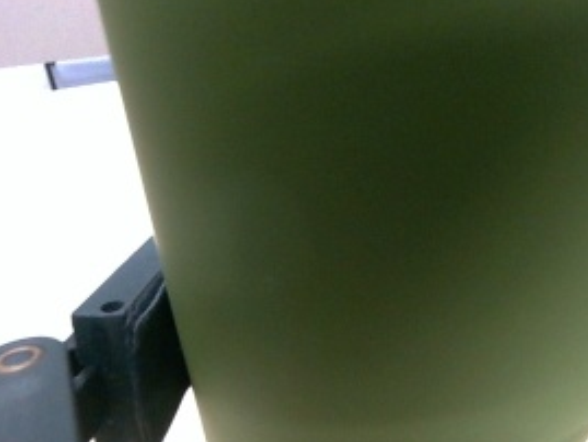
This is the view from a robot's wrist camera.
[request] From this vantage point, how far off is the spot at pixel x=38, y=22 in metres? Use a full sentence.
[reply] Along the camera's viewing axis, the spot at pixel x=38, y=22 is 1.325 m out.
[request] What distance separates the spot at pixel x=143, y=434 from the camera in metres? Use a full sentence.
[reply] Measured from the camera, the spot at pixel x=143, y=434 is 0.077 m away.
[request] How much more distant from the viewpoint is the spot at pixel x=84, y=226 than the spot at pixel x=549, y=259 in metres? Use a full sentence.
[reply] The depth of the spot at pixel x=84, y=226 minus the depth of the spot at pixel x=549, y=259 comes out to 0.215 m.
[request] How far is the spot at pixel x=27, y=132 from where the picture was taken in metres? Use a full sentence.
[reply] The estimated depth of the spot at pixel x=27, y=132 from the camera is 0.352 m.
[request] Depth estimate for the spot at pixel x=392, y=222, please. I need it in metres. Use a full sentence.
[reply] Along the camera's viewing axis, the spot at pixel x=392, y=222 is 0.044 m out.
[request] What distance is the spot at pixel x=315, y=176 from the camera at in metres? Use a full sentence.
[reply] The estimated depth of the spot at pixel x=315, y=176 from the camera is 0.043 m.
